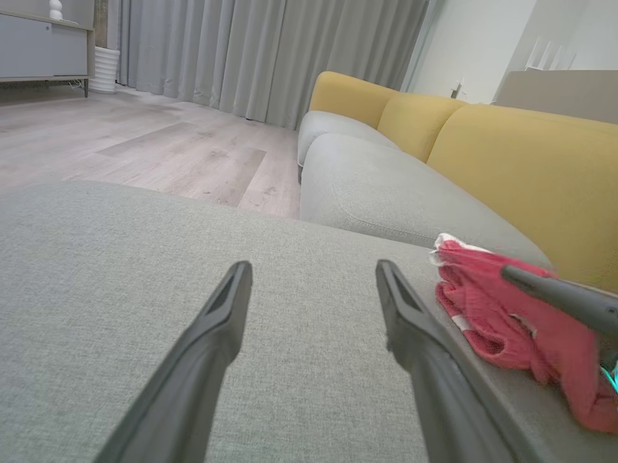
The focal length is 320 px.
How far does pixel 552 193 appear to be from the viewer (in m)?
0.824

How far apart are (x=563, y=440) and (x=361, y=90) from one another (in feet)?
9.091

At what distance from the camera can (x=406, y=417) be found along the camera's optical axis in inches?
7.54

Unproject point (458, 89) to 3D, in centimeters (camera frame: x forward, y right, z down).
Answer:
(214.5, 101.0, -96.3)

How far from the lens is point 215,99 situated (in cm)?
345.8

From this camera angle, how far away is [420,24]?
320.4 centimetres

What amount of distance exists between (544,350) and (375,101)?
2.704 meters

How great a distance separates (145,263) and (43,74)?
245.2 centimetres

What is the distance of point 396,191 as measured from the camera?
0.774 m

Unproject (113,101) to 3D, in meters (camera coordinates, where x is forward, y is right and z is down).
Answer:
(2.546, -1.571, -1.050)

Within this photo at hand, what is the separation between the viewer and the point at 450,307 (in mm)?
297

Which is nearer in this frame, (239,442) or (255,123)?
(239,442)

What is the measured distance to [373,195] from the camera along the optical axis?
2.377 ft

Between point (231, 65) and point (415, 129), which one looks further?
point (231, 65)

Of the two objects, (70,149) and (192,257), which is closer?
(192,257)

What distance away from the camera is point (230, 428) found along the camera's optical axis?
0.537ft

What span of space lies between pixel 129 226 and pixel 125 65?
380.0cm

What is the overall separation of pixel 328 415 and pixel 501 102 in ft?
6.426

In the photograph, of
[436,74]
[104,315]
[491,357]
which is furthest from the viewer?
[436,74]

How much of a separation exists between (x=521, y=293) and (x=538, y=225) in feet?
2.464

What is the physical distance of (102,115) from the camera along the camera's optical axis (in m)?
2.096

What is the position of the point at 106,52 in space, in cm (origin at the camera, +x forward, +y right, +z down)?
(257.0, -164.8, -146.3)

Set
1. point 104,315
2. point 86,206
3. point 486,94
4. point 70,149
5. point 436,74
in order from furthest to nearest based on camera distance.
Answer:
point 436,74, point 486,94, point 70,149, point 86,206, point 104,315
